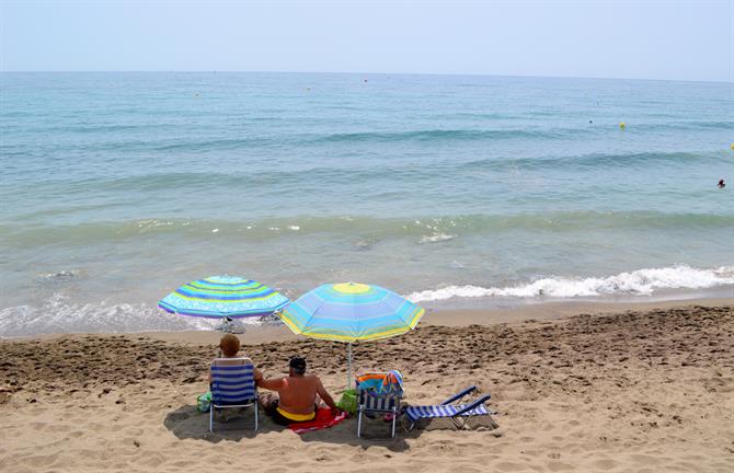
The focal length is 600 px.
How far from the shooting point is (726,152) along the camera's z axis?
32562mm

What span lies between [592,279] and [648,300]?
127 centimetres

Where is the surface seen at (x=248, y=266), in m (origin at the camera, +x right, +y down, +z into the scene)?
(-2.78, 0.70, 14.12)

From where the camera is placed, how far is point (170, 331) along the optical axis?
35.0 feet

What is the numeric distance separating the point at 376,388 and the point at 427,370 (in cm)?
204

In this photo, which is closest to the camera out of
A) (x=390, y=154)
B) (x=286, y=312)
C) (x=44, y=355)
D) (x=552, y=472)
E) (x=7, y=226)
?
(x=552, y=472)

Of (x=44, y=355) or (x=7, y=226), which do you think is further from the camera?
(x=7, y=226)

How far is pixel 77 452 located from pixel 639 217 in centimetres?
1718

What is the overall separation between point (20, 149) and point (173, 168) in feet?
29.7

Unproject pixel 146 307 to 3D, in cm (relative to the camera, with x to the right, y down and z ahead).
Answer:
(-425, 136, 1164)

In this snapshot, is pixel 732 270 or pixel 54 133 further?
pixel 54 133

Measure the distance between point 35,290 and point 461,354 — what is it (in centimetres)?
879

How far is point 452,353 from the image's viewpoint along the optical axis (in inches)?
367

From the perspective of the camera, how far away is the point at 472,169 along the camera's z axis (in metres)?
27.1

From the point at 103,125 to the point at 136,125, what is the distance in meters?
1.95

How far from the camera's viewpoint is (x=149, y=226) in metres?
17.0

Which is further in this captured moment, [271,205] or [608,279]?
[271,205]

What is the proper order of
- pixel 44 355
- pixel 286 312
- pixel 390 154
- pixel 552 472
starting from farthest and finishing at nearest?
pixel 390 154 > pixel 44 355 > pixel 286 312 > pixel 552 472

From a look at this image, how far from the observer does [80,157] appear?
27.7m

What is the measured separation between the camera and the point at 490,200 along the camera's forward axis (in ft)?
68.3

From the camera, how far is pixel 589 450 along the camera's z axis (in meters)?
6.19

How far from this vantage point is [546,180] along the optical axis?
82.2 ft

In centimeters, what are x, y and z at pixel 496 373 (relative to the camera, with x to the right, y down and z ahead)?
(179, 189, 831)
